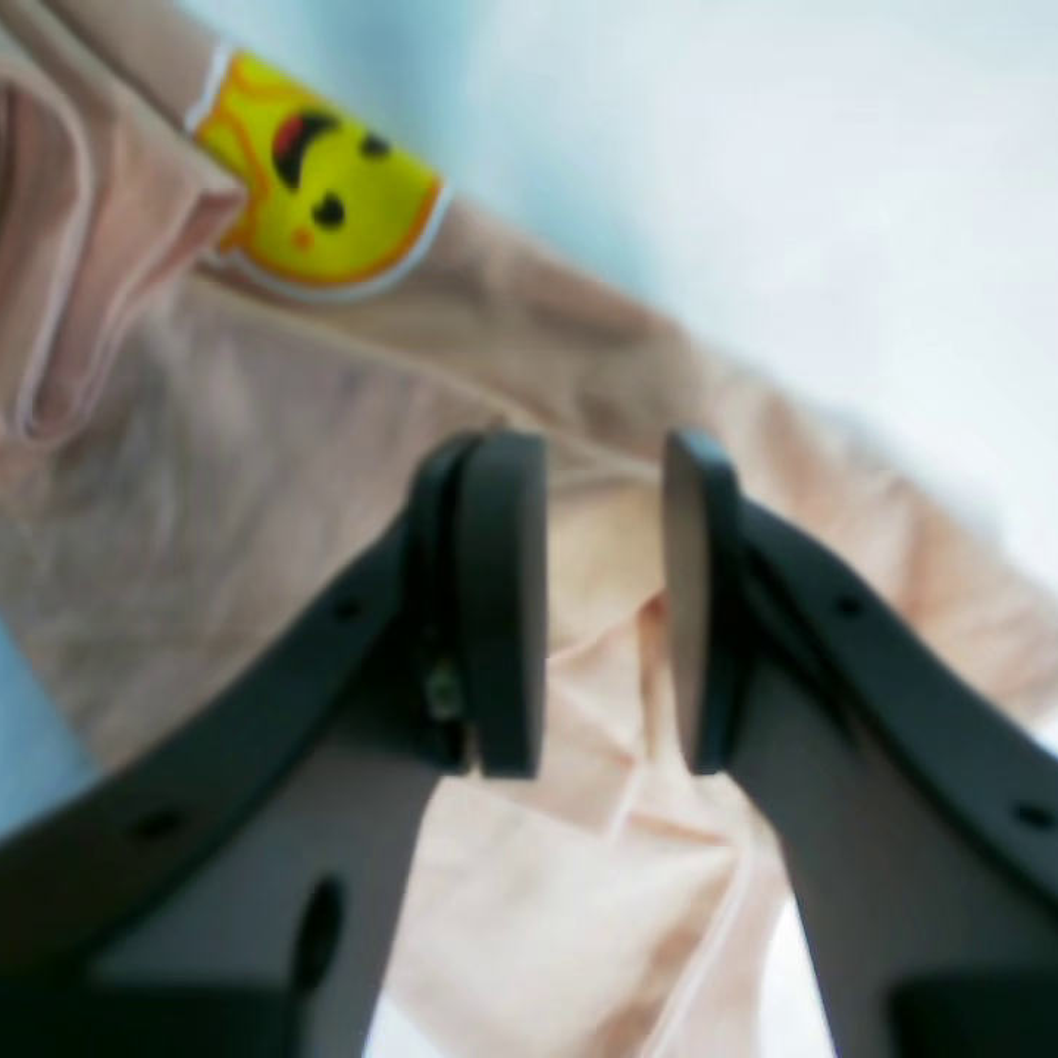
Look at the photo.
How wide is the smiley at [324, 182], so I know how far to open the claw, in inches?
=> 2.7
